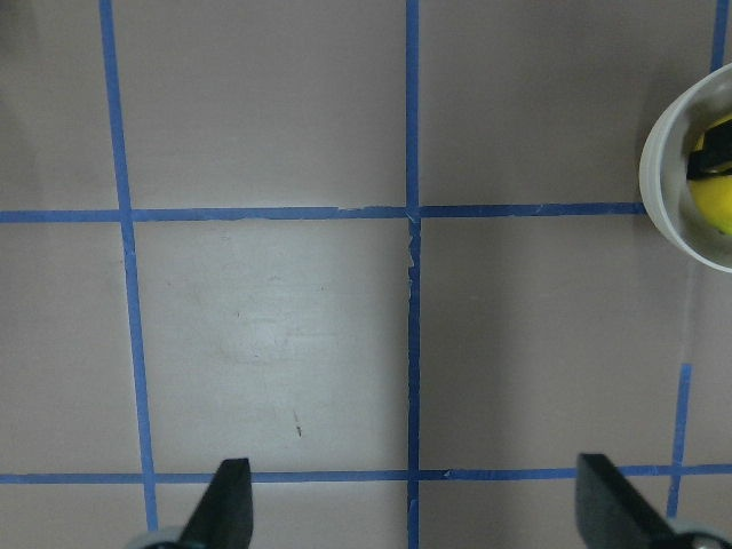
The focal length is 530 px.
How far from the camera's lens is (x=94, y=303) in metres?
0.455

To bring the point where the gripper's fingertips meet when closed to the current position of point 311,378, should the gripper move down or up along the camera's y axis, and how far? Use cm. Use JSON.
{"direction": "down", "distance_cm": 3.2}

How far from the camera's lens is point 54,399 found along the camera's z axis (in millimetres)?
470

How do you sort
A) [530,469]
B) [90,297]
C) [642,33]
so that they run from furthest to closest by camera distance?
[530,469], [90,297], [642,33]

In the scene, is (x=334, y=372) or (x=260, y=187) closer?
(x=260, y=187)

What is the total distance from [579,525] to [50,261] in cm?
45.3

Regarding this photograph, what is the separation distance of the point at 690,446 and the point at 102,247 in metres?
0.548

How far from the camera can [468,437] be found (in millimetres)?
478

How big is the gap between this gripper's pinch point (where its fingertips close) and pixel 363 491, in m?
0.356

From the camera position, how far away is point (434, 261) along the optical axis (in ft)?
1.475

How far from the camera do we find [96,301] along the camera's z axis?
0.454m

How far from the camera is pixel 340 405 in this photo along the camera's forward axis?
47.2 cm

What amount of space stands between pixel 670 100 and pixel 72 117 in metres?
0.482

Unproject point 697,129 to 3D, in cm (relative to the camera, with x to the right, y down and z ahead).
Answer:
(25.9, -11.6, 41.7)

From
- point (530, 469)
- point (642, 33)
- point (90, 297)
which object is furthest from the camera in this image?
point (530, 469)

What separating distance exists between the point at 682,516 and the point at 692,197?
300 mm

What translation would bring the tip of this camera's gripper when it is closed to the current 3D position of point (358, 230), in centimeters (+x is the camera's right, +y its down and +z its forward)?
(-2.1, -9.6, 28.4)

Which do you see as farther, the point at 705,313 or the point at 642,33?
the point at 705,313

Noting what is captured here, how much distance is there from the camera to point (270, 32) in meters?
0.415

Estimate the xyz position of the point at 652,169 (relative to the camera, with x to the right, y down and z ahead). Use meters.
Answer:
(0.203, -0.077, 0.380)

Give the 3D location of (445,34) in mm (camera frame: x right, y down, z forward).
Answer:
(60, -190, 417)

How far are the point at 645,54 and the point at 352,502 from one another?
17.97 inches

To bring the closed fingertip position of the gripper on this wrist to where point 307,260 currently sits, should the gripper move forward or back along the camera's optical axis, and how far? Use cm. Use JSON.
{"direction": "forward", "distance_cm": 28.9}

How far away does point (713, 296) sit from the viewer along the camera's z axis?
17.95 inches

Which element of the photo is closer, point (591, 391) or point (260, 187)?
point (260, 187)

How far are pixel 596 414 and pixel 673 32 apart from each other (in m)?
0.324

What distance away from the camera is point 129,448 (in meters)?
0.479
